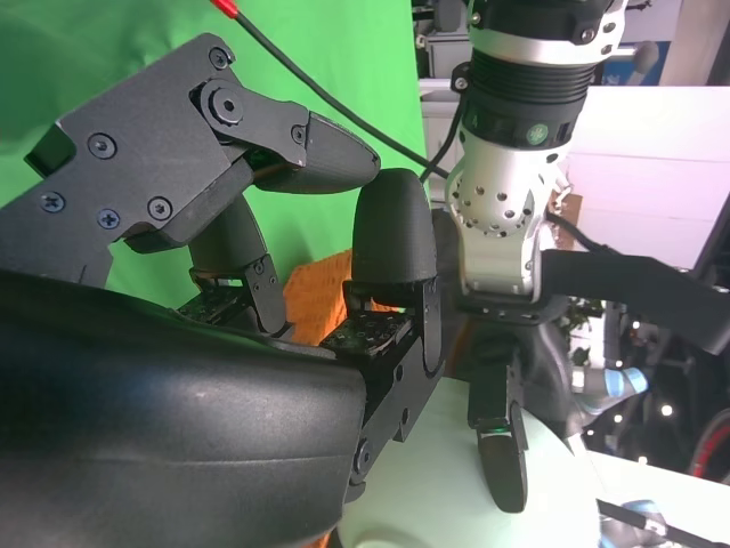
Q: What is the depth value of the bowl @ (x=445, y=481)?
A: 277 mm
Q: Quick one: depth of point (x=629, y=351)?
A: 5895 mm
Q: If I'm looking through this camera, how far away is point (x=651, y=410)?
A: 5628 mm
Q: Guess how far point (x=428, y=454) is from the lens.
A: 290 mm
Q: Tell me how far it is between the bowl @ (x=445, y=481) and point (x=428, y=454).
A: 19 mm
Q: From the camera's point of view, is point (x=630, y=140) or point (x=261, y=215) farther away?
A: Point (x=630, y=140)
